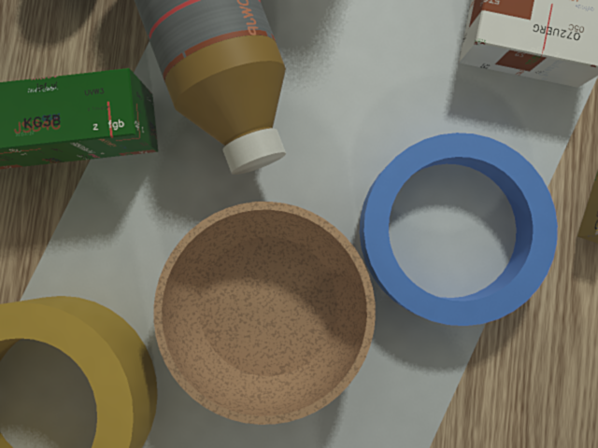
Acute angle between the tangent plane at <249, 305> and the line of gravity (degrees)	90 deg
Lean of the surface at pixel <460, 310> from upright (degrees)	90 deg
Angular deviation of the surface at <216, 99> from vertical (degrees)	52 deg
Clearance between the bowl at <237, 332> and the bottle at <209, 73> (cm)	1.8 cm
